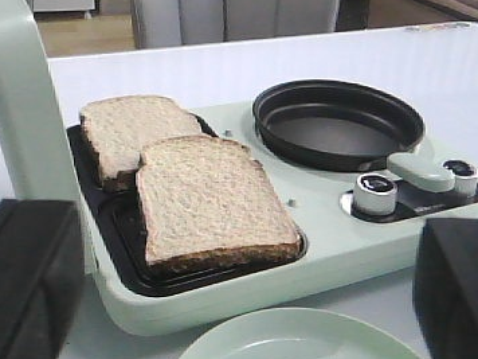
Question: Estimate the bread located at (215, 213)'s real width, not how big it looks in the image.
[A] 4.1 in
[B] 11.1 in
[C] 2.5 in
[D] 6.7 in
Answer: A

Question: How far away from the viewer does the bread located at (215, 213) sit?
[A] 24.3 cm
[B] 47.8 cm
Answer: B

